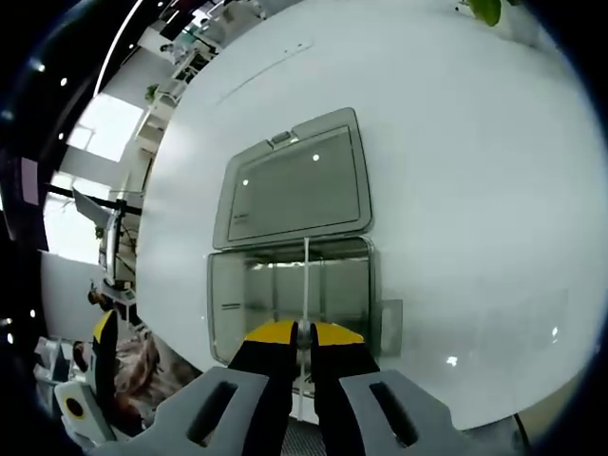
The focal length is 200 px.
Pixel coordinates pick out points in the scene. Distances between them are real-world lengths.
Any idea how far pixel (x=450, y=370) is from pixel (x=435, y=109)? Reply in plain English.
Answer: Roughly 23.3 cm in a straight line.
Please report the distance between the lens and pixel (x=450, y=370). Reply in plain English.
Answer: Around 9.8 cm.
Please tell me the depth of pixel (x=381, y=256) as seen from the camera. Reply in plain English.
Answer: Around 15.1 cm.
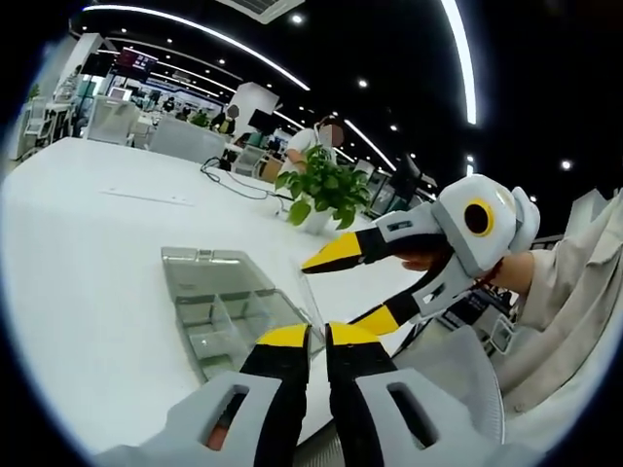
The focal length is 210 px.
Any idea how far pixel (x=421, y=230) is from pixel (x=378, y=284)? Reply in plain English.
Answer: Roughly 51.6 cm in a straight line.
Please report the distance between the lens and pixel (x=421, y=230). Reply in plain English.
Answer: Around 16.4 cm.
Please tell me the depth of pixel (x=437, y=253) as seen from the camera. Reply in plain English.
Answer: Around 17.2 cm.
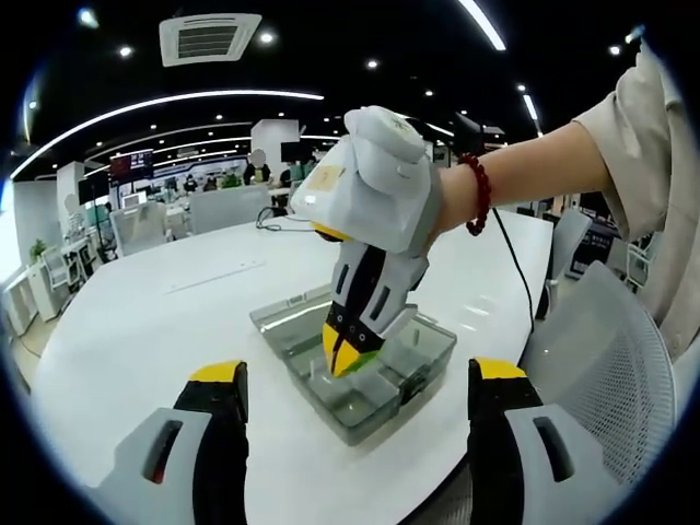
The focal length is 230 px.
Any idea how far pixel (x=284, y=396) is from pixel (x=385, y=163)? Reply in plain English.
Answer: Roughly 24.2 cm in a straight line.
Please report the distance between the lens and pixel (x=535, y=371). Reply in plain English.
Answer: Around 19.4 cm.
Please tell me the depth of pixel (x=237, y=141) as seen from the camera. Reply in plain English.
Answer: Around 501.5 cm.
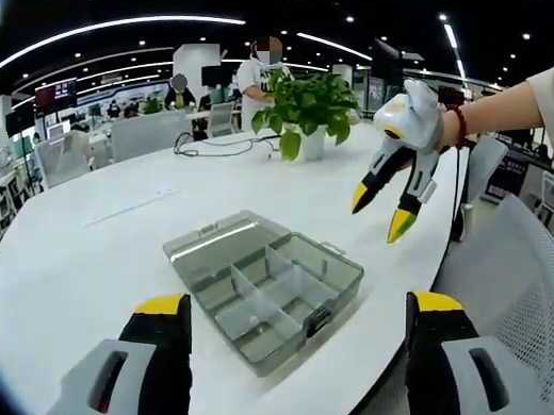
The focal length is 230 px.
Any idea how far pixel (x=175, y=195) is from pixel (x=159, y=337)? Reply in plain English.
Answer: Roughly 51.9 cm in a straight line.
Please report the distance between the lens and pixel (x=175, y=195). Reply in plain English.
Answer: Around 53.3 cm.
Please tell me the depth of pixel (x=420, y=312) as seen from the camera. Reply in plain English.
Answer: Around 8.1 cm.
